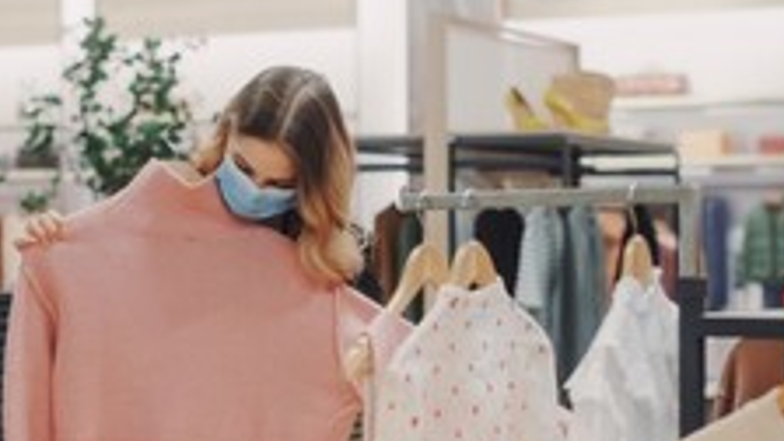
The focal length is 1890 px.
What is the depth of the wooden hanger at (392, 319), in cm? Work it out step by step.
Opposite edges: (440, 249), (350, 381)
Actual size ≈ 19.5 cm
Size in the image = sqrt((440 - 350)^2 + (381 - 249)^2) = 160 px
Depth = focal length * actual size / size in the image = 1890 * 19.5 / 160 = 230.3 cm
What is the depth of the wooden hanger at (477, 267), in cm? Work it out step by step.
Opposite edges: (449, 278), (500, 278)
Actual size ≈ 6.2 cm
Size in the image = 500 - 449 = 51 px
Depth = focal length * actual size / size in the image = 1890 * 6.2 / 51 = 229.8 cm
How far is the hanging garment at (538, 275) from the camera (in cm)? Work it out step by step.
Opposite edges: (555, 210), (552, 340)
Actual size ≈ 31.8 cm
Size in the image = sqrt((555 - 552)^2 + (340 - 210)^2) = 130 px
Depth = focal length * actual size / size in the image = 1890 * 31.8 / 130 = 462.3 cm
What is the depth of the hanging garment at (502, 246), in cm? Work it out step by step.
Opposite edges: (519, 211), (508, 292)
Actual size ≈ 20.2 cm
Size in the image = sqrt((519 - 508)^2 + (292 - 211)^2) = 82 px
Depth = focal length * actual size / size in the image = 1890 * 20.2 / 82 = 465.6 cm
